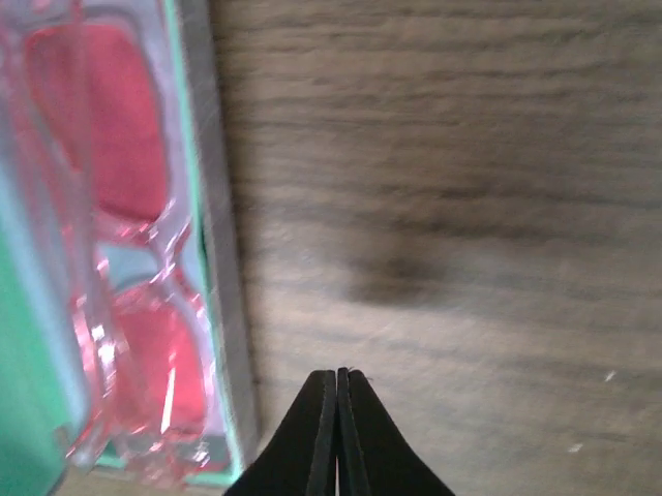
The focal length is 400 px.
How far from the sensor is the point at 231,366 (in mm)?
124

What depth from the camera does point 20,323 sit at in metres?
0.145

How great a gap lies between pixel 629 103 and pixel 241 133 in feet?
0.292

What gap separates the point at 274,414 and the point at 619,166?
12.4 centimetres

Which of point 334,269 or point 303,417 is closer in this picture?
point 303,417

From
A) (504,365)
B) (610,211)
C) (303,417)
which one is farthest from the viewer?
(504,365)

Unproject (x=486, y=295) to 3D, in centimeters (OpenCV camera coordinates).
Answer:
(4.2, 1.3, 10.8)

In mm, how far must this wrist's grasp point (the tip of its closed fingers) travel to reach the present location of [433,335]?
36

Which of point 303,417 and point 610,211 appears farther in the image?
point 610,211

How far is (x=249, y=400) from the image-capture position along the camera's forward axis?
0.136 meters

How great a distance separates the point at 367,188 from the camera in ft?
0.339

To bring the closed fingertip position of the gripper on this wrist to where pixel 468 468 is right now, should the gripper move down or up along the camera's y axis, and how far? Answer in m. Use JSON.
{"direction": "down", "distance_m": 0.039}

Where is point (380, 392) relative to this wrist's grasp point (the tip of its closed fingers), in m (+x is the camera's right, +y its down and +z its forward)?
(0.015, 0.011, 0.032)

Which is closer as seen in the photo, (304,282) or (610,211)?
(610,211)

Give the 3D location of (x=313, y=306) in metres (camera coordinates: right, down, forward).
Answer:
(-0.004, 0.017, 0.120)

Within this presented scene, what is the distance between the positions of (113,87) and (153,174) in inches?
0.93

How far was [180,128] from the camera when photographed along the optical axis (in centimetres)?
10.3

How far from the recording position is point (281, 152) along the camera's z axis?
0.342 feet

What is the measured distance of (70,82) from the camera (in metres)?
0.106

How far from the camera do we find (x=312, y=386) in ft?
0.268

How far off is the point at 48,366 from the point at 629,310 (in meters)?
0.191

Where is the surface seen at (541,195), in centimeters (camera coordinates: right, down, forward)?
(5.1, -1.2, 9.6)

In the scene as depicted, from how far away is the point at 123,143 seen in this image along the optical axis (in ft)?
0.355

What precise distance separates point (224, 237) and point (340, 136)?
0.042m

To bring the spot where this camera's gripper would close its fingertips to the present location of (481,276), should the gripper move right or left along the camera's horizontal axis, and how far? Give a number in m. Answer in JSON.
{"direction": "right", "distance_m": 0.039}

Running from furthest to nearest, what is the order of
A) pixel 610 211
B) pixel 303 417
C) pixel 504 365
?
pixel 504 365
pixel 610 211
pixel 303 417

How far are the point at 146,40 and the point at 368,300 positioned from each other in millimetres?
88
